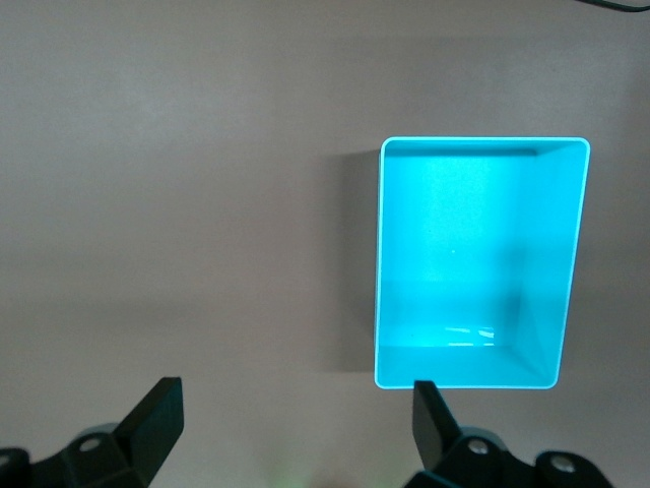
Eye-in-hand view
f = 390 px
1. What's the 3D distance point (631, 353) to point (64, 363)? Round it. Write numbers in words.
Eighty-nine centimetres.
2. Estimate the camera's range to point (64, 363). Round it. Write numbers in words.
Sixty-two centimetres.
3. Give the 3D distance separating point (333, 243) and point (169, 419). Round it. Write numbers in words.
Forty-five centimetres.
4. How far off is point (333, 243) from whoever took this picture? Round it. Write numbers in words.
Fifty-eight centimetres.
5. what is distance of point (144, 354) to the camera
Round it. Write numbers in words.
Sixty-one centimetres.
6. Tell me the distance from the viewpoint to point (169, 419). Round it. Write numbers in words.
Fourteen centimetres.
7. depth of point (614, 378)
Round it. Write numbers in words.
Sixty-one centimetres.
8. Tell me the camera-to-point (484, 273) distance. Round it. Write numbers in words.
Fifty-eight centimetres.
